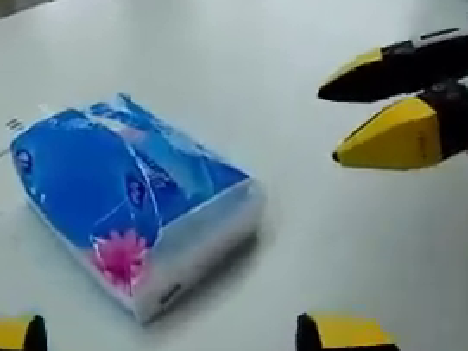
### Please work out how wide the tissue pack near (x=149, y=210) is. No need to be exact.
~9 centimetres.

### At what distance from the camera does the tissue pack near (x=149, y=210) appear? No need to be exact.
~17 centimetres.

